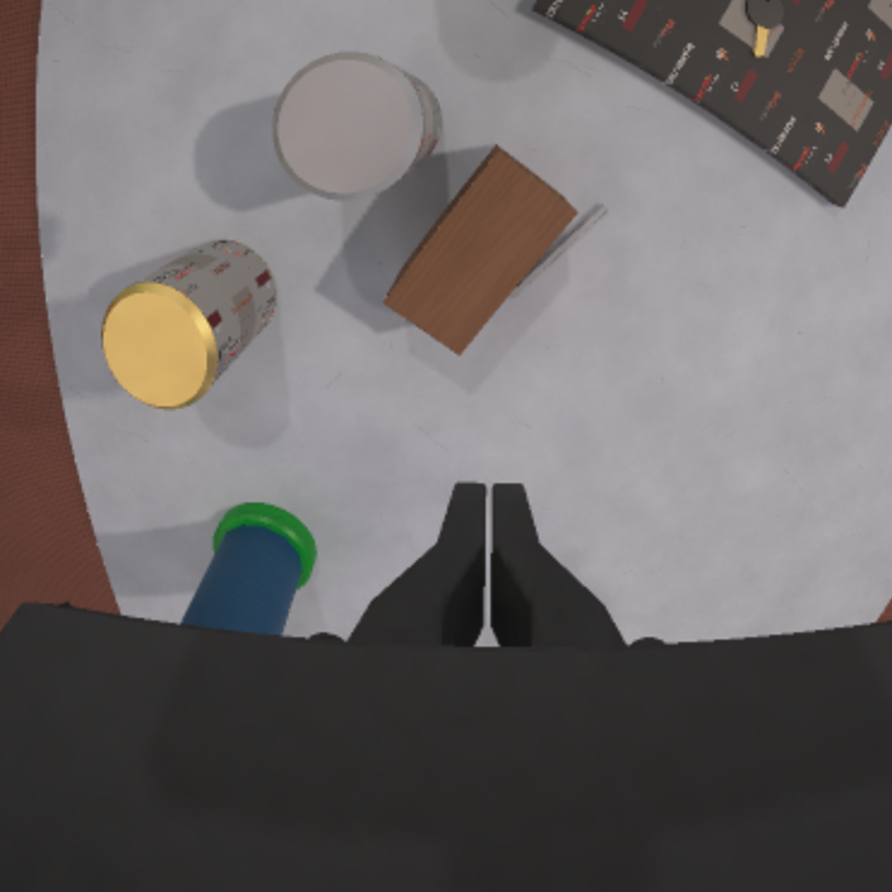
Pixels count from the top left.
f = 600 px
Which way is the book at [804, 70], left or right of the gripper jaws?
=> right
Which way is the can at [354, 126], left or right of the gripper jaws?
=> left
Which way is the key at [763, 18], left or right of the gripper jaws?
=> right
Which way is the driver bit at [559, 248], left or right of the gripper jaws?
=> right
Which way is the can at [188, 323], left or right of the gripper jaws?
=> left
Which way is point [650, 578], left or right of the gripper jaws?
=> right
